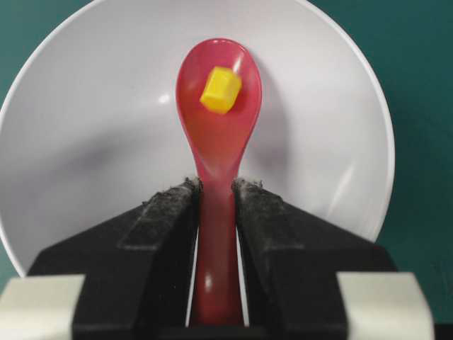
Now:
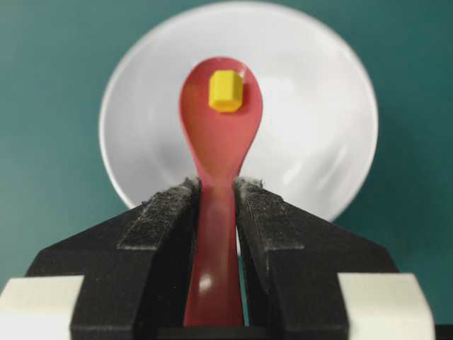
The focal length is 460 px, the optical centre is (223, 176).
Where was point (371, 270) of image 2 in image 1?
on the gripper
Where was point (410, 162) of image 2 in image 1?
[440, 170]
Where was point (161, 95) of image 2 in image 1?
[90, 107]
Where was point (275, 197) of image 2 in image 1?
on the gripper
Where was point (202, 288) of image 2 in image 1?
moved
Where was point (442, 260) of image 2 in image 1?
out of view
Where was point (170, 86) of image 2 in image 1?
[101, 93]
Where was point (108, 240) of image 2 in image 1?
on the gripper
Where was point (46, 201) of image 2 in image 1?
out of view
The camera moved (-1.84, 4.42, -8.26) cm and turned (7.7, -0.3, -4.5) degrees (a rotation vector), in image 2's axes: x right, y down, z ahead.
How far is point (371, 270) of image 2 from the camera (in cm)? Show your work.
Same point in image 1: it moves with the camera, so can't triangulate
Depth: about 7.9 cm
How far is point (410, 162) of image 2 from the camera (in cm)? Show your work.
Same point in image 1: (440, 170)
Lens distortion: small
With the camera's turn undone = (440, 170) rotated by (-7.7, 0.3, 4.5) degrees = (442, 250)
Parallax in y = 250 - 162 = 88 px
Pixels from centre = 250 - 176 = 74 px
Depth = (focal length * move down - pixels from centre * move ahead) / parallax = (460 * 4.42 - 74 * (-8.26)) / 88 = (2033.2 - (-611.24)) / 88 = 2644.44 / 88 = 30.1 cm
